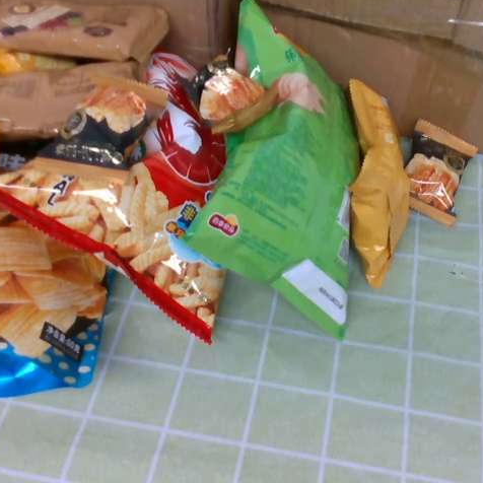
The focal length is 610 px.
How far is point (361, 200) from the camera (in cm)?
39.4
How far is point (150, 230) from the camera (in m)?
0.368
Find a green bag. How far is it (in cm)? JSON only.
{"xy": [274, 219], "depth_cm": 35.3}
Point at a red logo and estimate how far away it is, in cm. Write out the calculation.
Location: (226, 224)
Edges: (209, 224), (237, 226)
Size in pixels = sqrt((237 - 209)^2 + (226 - 224)^2) = 28 px
Actual size: about 1.6 cm
Distance from the camera = focal length * actual size / size in pixels = 610 * 1.6 / 28 = 34.9 cm
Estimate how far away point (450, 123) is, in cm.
49.2
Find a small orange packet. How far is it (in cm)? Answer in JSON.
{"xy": [380, 209], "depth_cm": 39.7}
